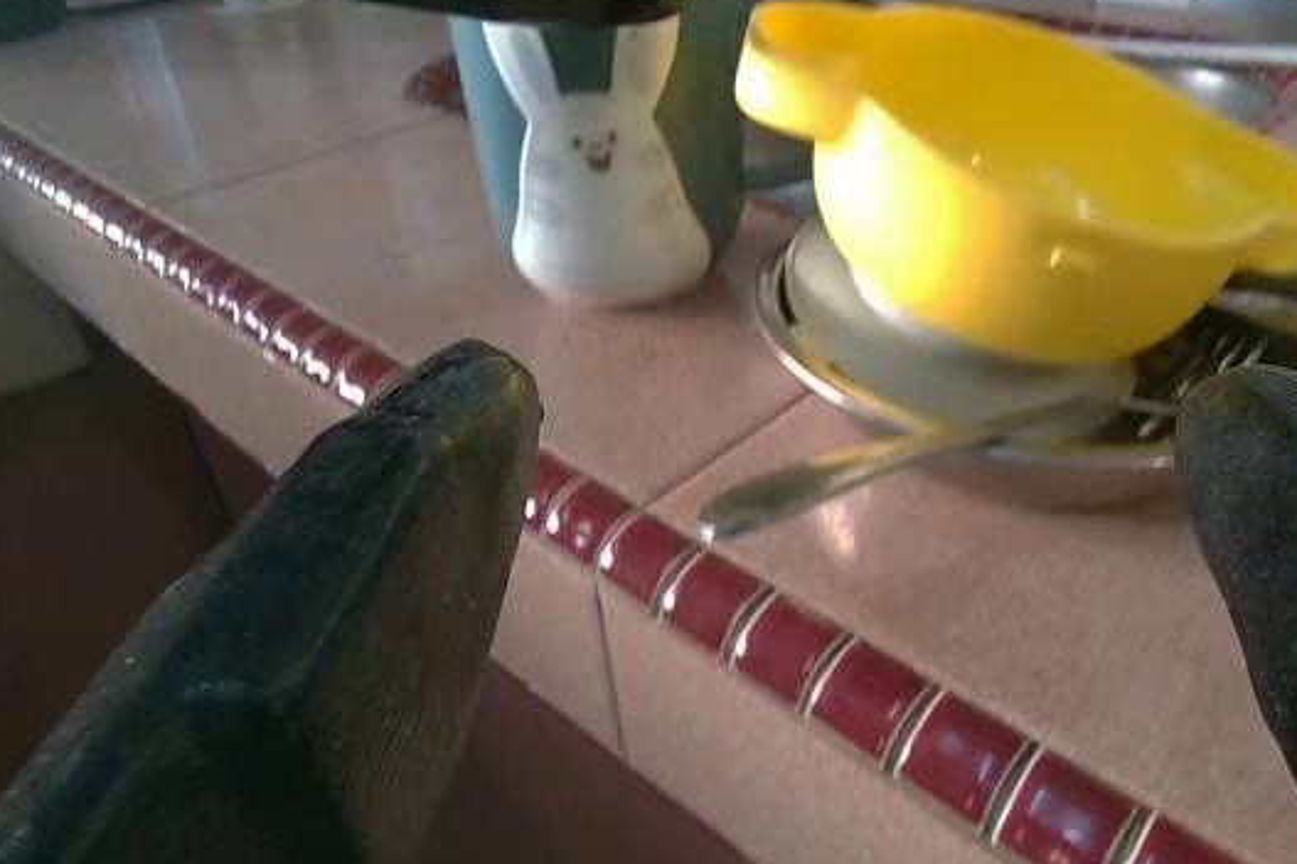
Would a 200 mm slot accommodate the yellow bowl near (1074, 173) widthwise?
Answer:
Yes.
